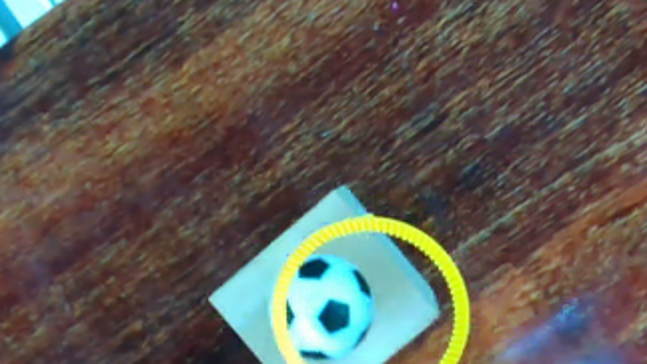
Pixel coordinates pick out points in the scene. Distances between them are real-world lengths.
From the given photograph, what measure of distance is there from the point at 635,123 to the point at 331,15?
0.438ft

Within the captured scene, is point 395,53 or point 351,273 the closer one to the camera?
point 351,273

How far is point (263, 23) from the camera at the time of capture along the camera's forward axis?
38.1cm

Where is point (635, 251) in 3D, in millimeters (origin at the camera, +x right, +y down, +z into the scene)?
(131, 29, 372)

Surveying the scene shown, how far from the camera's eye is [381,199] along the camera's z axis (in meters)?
0.381

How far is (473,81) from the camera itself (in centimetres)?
37.6

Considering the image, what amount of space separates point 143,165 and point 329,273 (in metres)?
0.127

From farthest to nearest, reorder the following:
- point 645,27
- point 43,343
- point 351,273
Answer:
point 43,343
point 645,27
point 351,273

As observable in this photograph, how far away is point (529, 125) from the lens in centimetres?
37.5

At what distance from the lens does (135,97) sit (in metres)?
0.388

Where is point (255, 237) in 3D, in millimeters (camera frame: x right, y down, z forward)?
(-29, 23, 385)

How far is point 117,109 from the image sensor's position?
0.388 metres

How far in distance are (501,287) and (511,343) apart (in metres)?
0.025

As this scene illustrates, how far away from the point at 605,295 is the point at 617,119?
0.074 meters

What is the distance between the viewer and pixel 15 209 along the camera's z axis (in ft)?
1.288

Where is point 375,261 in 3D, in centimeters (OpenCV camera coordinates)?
(1.9, 2.8, 32.1)

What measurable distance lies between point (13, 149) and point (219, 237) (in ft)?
0.308

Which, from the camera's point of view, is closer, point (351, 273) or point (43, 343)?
point (351, 273)

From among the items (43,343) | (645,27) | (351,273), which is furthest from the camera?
(43,343)

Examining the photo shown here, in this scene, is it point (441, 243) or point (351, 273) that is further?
point (441, 243)

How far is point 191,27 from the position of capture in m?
0.384

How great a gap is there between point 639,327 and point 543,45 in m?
0.125

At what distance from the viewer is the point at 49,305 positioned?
393 mm
